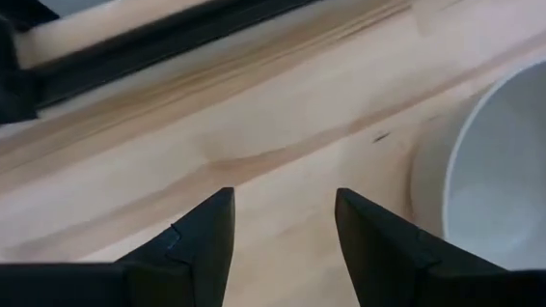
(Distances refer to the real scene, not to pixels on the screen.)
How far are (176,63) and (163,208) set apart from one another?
0.097 m

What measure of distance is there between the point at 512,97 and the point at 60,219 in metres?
0.325

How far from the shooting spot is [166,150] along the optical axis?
205 millimetres

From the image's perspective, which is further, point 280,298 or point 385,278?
point 280,298

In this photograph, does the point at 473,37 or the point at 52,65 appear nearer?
the point at 52,65

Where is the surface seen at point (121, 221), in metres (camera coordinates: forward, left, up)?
(0.203, 0.101, -0.045)

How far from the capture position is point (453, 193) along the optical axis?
0.252 m

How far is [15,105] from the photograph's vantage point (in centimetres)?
16.0

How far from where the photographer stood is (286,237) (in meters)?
0.226

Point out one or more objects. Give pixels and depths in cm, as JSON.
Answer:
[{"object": "bowl", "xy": [520, 176], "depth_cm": 26.0}]

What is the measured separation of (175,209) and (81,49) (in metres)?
0.112

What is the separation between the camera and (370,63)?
9.06 inches

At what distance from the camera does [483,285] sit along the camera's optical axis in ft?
0.151

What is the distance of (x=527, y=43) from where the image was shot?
25.7cm

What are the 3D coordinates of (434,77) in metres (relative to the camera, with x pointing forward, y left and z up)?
(0.242, -0.123, 0.058)

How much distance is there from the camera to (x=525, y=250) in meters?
0.268

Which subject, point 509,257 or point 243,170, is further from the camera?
point 509,257

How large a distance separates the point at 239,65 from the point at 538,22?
247 mm
